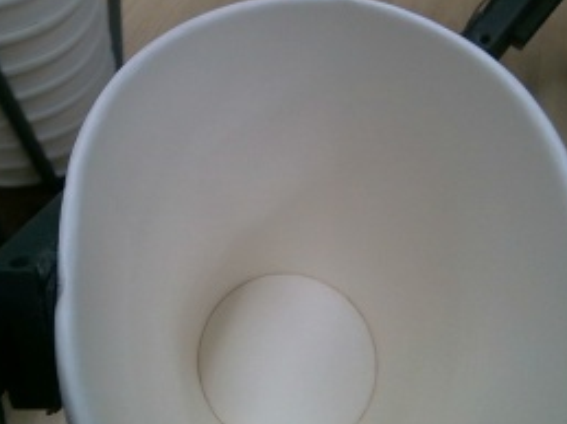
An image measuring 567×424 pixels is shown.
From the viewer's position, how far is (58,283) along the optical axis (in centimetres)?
6.8

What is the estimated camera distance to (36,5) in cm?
14.6

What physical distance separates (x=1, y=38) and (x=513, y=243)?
0.156 m

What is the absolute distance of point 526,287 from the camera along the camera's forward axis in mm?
81

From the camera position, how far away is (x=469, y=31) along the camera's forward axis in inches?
5.89

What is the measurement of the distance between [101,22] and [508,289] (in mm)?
178

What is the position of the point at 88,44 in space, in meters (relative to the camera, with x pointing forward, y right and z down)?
(0.180, -0.077, -0.066)

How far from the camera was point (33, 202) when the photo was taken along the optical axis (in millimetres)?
211

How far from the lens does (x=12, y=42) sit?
149 millimetres

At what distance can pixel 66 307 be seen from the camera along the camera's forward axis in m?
0.066

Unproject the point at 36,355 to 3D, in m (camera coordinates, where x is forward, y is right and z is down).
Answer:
(0.069, -0.037, 0.021)

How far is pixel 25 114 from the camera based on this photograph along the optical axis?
0.174 meters

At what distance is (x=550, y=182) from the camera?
7.7 centimetres

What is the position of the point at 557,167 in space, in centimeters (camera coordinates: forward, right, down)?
(7.6, 4.2, -0.7)
